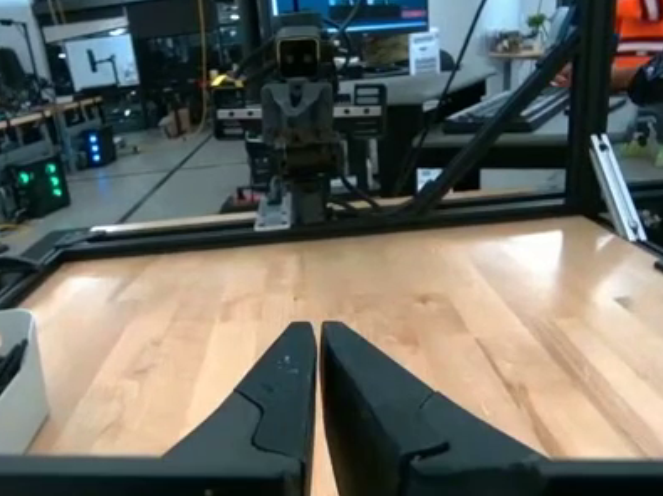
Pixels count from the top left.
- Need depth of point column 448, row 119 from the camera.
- Around 106 cm
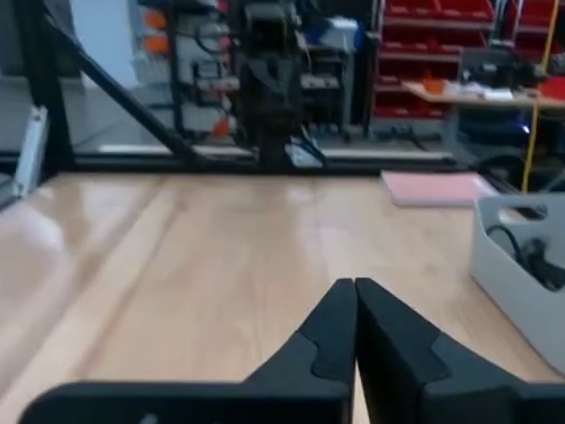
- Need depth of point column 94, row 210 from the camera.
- Around 58 cm
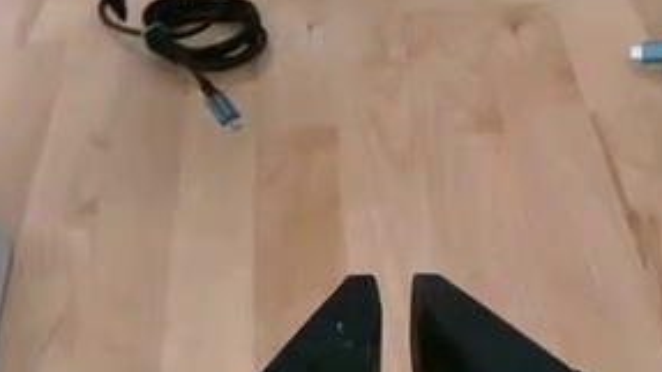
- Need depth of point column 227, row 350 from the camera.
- Around 36 cm
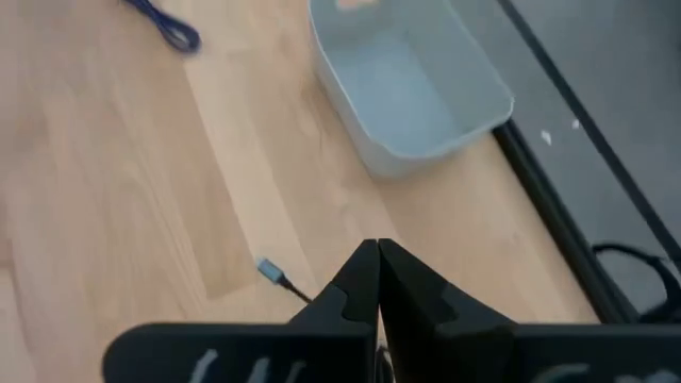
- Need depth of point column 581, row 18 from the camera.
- Around 173 cm
